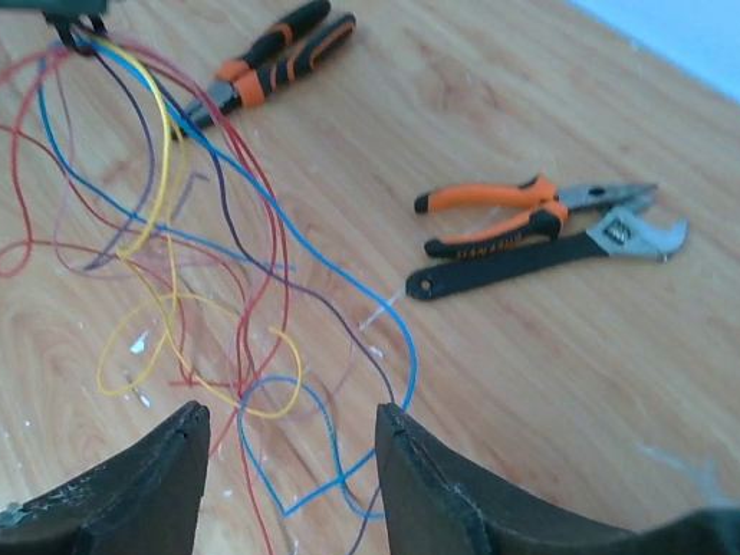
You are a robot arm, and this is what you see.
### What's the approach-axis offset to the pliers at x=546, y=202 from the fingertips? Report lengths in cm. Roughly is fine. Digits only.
24

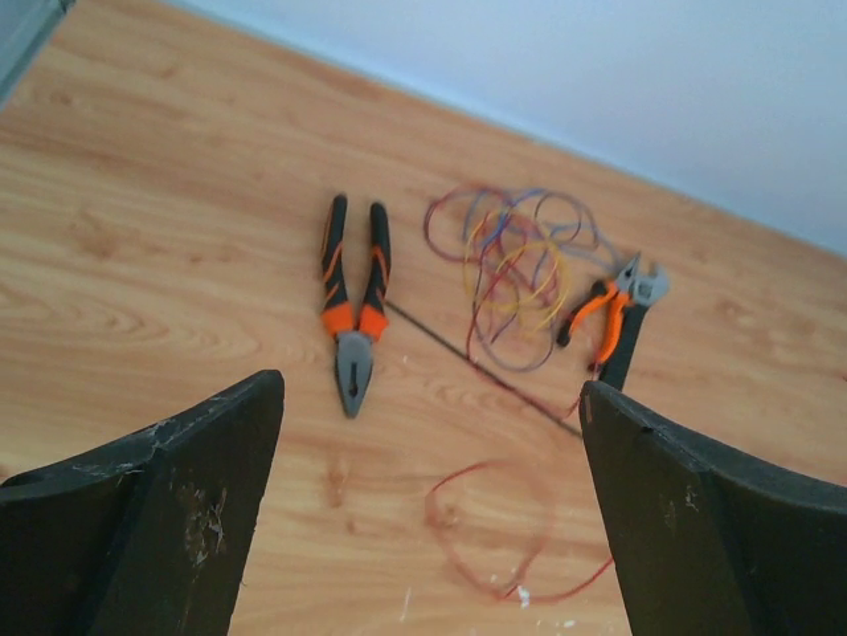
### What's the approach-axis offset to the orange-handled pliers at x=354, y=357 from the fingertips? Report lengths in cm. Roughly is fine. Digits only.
16

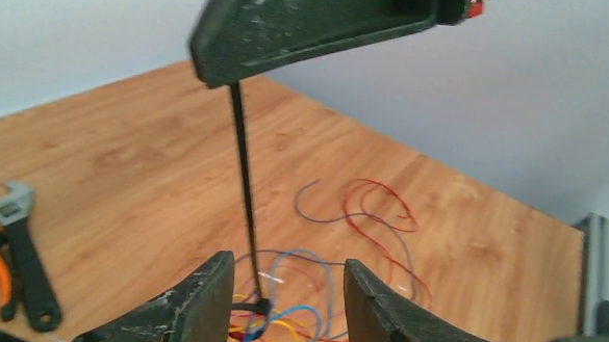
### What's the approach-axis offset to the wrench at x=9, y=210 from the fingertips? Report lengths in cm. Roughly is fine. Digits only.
17

